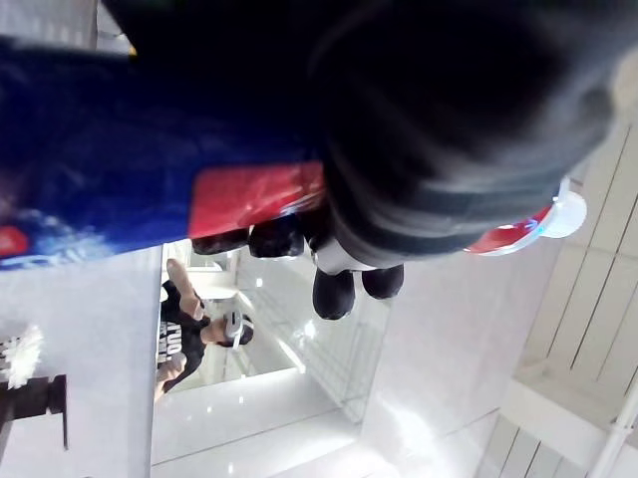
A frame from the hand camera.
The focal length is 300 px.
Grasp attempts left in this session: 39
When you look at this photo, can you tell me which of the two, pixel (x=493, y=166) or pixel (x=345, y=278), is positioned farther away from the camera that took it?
pixel (x=345, y=278)

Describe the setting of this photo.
It is a bright indoor room with pale walls and a large mirror.

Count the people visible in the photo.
One person

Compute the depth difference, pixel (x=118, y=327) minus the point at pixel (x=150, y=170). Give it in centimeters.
42.5

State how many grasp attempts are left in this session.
39 grasp attempts

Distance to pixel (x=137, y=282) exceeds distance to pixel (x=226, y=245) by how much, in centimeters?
34.9

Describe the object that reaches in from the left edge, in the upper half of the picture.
It is a shiny blue item with a red section, which looks like a tube or package.

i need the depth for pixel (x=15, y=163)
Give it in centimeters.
5.1

